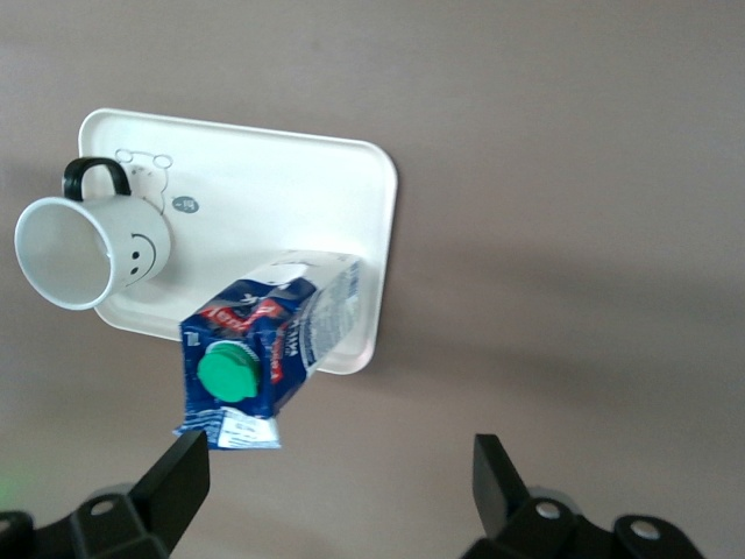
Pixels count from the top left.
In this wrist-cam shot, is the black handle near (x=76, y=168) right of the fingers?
Nope

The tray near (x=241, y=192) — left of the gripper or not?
Yep

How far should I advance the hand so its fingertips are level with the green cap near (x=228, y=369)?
The green cap near (x=228, y=369): 8.3 cm.

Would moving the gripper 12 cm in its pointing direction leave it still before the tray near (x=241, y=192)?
Yep

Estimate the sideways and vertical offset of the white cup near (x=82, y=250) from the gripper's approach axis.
The alignment correction needed for the white cup near (x=82, y=250) in the end effector's frame is 27.7 cm to the left and 5.7 cm up.

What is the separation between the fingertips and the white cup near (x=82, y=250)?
I'd put it at 40.4 cm.

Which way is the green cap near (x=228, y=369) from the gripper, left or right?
left

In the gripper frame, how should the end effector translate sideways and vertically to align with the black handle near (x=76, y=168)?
It's 23.8 cm to the left and 12.9 cm up in the gripper's frame.

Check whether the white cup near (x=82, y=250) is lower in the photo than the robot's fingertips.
Nope.

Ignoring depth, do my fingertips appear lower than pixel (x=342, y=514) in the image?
Nope.

